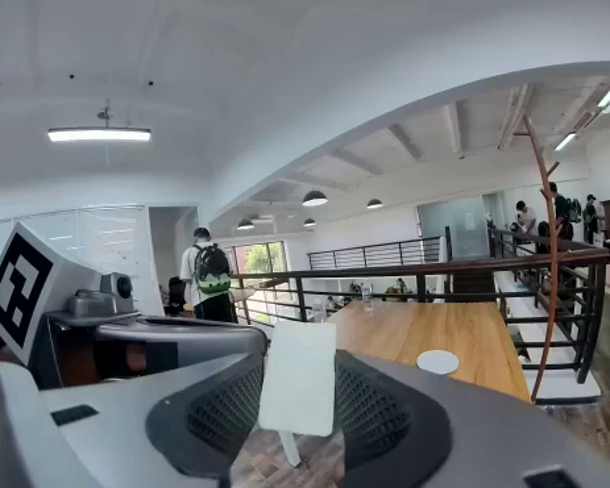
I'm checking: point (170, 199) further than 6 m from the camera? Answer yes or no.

no

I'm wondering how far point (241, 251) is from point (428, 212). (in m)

6.28

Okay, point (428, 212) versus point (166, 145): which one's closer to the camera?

point (166, 145)

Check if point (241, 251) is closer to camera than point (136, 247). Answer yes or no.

no

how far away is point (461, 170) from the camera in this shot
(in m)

4.74

